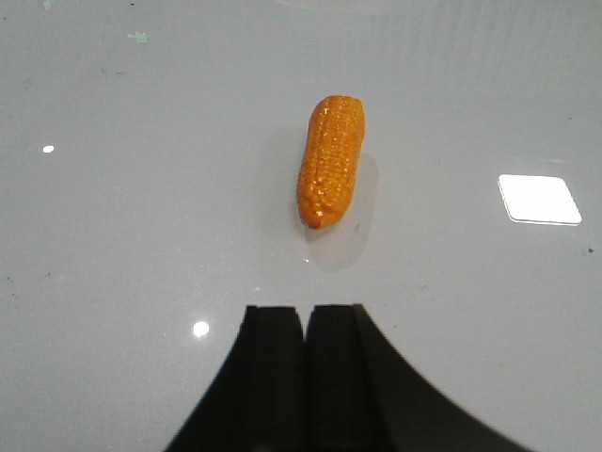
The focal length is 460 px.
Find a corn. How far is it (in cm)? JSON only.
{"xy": [335, 134], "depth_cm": 33.0}
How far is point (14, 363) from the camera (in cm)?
24.3
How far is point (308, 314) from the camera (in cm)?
26.8
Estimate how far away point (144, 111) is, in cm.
43.3
